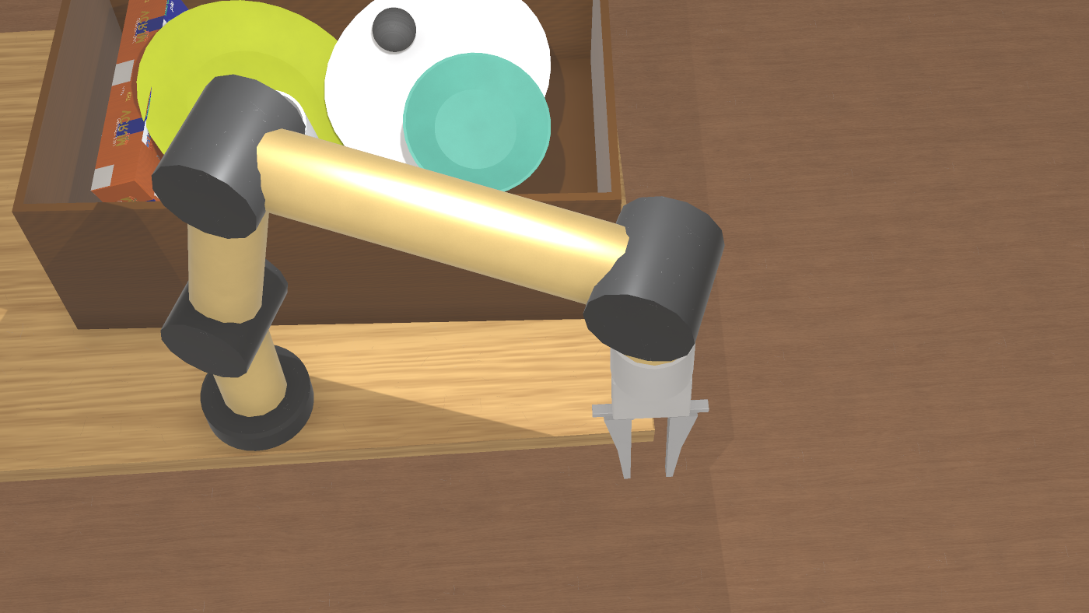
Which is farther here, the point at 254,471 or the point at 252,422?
the point at 254,471

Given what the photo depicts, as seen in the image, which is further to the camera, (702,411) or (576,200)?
(576,200)

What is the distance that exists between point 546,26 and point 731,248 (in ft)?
3.672

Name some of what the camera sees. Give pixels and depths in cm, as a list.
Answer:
- ball (393, 29): 149.2 cm

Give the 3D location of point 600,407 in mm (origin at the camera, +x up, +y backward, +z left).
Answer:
(-90, -1207, -50)

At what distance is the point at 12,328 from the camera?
4.960 ft

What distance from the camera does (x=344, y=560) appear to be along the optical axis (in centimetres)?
234.9

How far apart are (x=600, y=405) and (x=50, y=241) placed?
59.5cm

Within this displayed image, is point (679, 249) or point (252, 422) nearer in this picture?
point (679, 249)

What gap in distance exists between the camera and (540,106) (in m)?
1.440

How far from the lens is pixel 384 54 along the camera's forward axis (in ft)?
5.039

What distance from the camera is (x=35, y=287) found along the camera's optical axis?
154.2 centimetres

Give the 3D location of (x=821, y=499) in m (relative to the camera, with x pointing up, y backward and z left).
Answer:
(-0.345, -2.407, -0.494)

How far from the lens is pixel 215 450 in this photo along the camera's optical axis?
142.9 centimetres

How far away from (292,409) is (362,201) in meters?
0.442

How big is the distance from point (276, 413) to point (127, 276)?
216 millimetres

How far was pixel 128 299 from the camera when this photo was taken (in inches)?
57.54

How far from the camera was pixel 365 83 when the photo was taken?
1.523m
